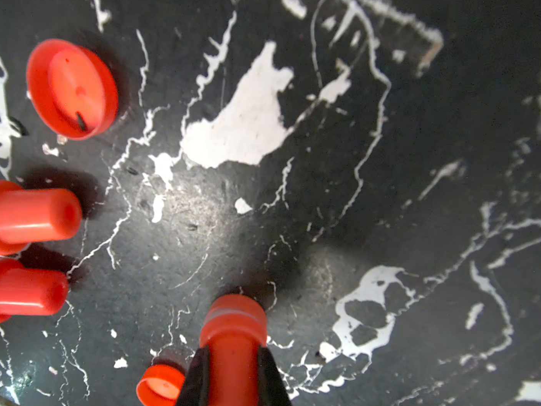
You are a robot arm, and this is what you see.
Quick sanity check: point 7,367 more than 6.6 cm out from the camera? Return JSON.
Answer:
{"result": true}
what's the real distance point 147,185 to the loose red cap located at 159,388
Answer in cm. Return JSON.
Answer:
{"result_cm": 10.3}
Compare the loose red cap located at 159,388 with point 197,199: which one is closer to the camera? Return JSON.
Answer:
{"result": "point 197,199"}
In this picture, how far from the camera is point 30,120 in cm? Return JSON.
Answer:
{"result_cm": 8.2}
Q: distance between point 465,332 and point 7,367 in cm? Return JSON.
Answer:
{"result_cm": 23.6}
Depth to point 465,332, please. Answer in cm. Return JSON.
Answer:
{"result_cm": 10.3}
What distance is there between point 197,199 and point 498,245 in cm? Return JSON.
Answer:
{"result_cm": 9.8}
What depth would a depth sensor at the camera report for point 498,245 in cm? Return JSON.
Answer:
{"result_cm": 9.1}
